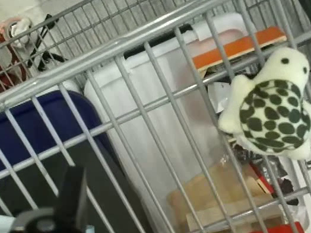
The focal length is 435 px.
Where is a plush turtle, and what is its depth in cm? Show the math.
Location: (273, 113)
Endpoints: (258, 154), (292, 47)
Size in the image = √((292 − 258)² + (154 − 47)²) = 112 px
Actual size ≈ 6.8 cm
Distance from the camera = focal length × actual size / size in the image = 435 × 6.8 / 112 = 26.4 cm
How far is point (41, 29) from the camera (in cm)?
98.9
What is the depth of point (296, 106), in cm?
24.8
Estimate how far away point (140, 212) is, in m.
0.773
